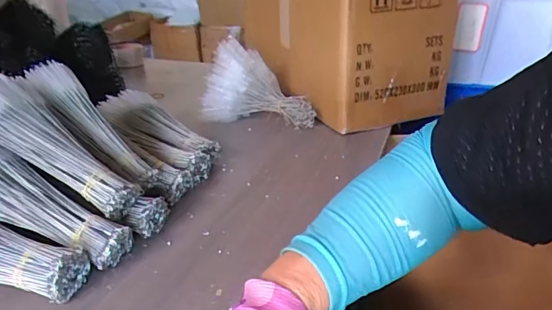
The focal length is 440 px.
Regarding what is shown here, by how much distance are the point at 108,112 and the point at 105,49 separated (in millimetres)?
322

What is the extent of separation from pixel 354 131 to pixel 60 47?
1.992ft

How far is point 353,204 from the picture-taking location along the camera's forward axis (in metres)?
0.311

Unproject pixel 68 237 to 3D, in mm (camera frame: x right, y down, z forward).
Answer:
(-219, 87, 465)

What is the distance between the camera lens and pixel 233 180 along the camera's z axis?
66.0cm

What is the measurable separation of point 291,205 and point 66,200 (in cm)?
27.9

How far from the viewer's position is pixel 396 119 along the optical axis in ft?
2.667

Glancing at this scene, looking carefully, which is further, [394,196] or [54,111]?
[54,111]

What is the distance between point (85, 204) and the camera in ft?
1.632

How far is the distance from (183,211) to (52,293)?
0.196 meters

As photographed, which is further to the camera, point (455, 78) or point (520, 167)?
point (455, 78)

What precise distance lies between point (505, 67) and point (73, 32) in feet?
2.874

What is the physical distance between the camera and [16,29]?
85.7 cm

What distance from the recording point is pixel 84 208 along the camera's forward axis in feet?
1.616

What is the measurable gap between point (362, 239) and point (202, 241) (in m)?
0.264

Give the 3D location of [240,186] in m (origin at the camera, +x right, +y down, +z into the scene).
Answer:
(-0.051, 0.045, 0.639)

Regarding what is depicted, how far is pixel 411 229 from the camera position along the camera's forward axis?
1.001ft

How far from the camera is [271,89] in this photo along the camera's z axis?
879mm

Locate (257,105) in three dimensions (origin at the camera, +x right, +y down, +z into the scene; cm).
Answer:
(-3.7, -9.9, 87.8)

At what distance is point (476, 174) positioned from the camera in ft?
0.938

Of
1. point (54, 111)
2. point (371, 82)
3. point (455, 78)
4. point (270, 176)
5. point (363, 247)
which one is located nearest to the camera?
point (363, 247)

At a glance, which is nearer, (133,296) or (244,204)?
(133,296)

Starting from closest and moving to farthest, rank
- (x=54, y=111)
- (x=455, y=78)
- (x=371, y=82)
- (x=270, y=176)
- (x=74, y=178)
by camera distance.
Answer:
(x=74, y=178), (x=54, y=111), (x=270, y=176), (x=371, y=82), (x=455, y=78)
